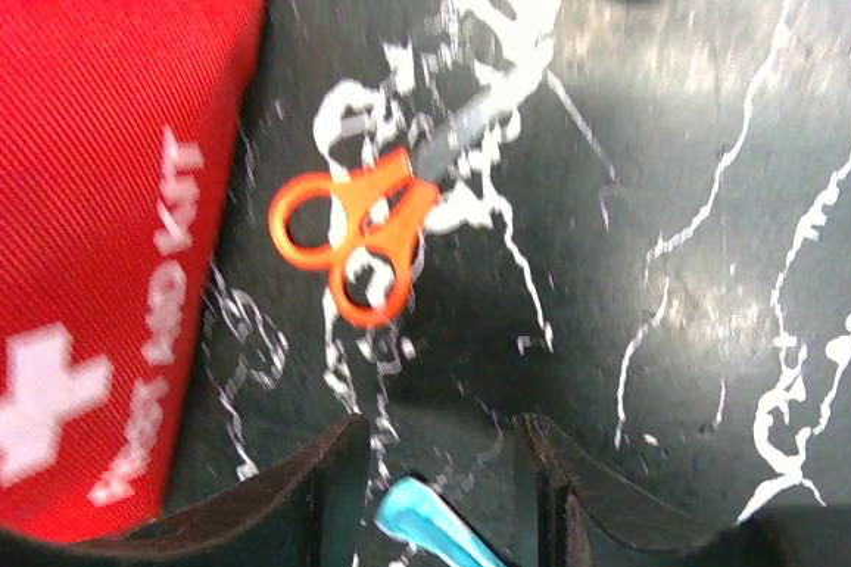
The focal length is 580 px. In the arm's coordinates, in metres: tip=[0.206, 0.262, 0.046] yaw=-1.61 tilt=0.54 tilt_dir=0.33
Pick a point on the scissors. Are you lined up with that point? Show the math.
Scissors: at (410, 173)
Spot straight below the gripper: (465, 375)
Offset right in the image ≈ -0.015 m
Offset up in the image ≈ 0.059 m
Image right, in the arm's axes = (cos(yaw), sin(yaw)) = (cos(-1.61), sin(-1.61)) = (-0.039, -0.999)
Image up, in the arm's axes = (-sin(yaw), cos(yaw)) = (0.999, -0.039)
Move = offset right × image right + offset up × image up = -0.015 × (-0.039, -0.999) + 0.059 × (0.999, -0.039) = (0.060, 0.013) m
New position = tip + move = (0.206, 0.262) + (0.060, 0.013) = (0.266, 0.275) m
Distance to move = √(0.060² + 0.013²) = 0.061 m
Lined up (within 0.02 m)? 0.061 ≥ 0.02, so no
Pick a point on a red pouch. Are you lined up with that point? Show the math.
Red pouch: at (122, 89)
Spot straight below the gripper: (465, 375)
Offset right in the image ≈ -0.059 m
Offset up in the image ≈ 0.078 m
Image right, in the arm's axes = (cos(yaw), sin(yaw)) = (cos(-1.61), sin(-1.61)) = (-0.039, -0.999)
Image up, in the arm's axes = (-sin(yaw), cos(yaw)) = (0.999, -0.039)
Move = offset right × image right + offset up × image up = -0.059 × (-0.039, -0.999) + 0.078 × (0.999, -0.039) = (0.080, 0.056) m
New position = tip + move = (0.206, 0.262) + (0.080, 0.056) = (0.286, 0.318) m
Distance to move = √(0.080² + 0.056²) = 0.098 m
Lined up (within 0.02 m)? 0.098 ≥ 0.02, so no
